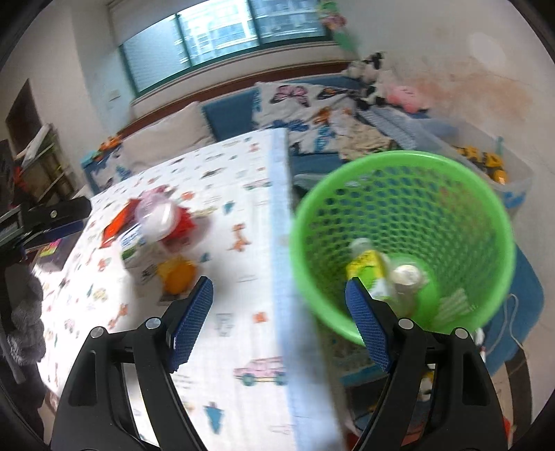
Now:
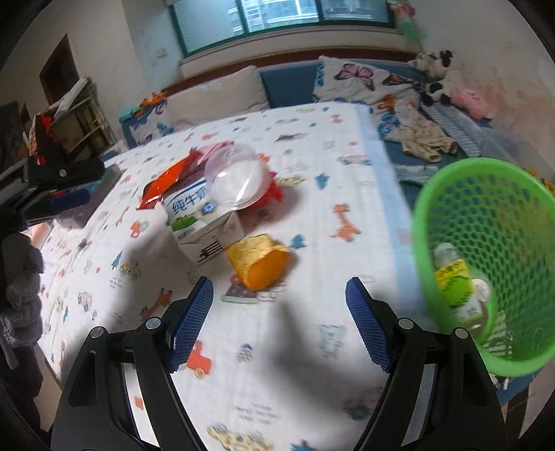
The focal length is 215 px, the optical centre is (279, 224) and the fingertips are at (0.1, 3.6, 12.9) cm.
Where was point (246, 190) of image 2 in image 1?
[163, 226]
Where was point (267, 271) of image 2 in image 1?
[181, 280]
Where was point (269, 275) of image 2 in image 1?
[182, 283]
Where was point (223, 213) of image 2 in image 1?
[151, 244]
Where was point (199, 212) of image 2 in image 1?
[138, 245]
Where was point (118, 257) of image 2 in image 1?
[90, 288]
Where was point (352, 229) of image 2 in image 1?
[244, 242]
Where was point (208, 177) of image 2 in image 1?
[140, 219]
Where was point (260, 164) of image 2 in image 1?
[172, 205]
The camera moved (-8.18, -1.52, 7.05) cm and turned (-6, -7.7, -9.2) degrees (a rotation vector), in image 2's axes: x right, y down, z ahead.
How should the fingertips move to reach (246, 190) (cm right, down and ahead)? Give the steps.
Same point in image 1: (163, 226)
Lens distortion: too large to triangulate
Estimated depth ~ 19.7 cm
Right of the camera = (x - centre x) * depth / focal length = (246 - 279) * 19.7 / 215 = -3.0 cm
Down from the camera = (y - centre y) * depth / focal length = (190 - 224) * 19.7 / 215 = -3.1 cm
Offset = (right, down, depth) - fingertips = (-3.0, -3.1, 19.7) - (0.1, 3.6, 12.9) = (-3.1, -6.7, 6.8) cm
If I closed now, would that point be between the fingertips? no
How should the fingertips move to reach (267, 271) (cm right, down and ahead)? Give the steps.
Same point in image 1: (181, 280)
Lens distortion: too large to triangulate
Estimated depth ~ 17.1 cm
Right of the camera ~ -0.9 cm
Down from the camera ~ 3.9 cm
Offset = (right, down, depth) - fingertips = (-0.9, 3.9, 17.1) - (0.1, 3.6, 12.9) = (-1.0, 0.3, 4.2) cm
If I closed now, would that point be between the fingertips? no
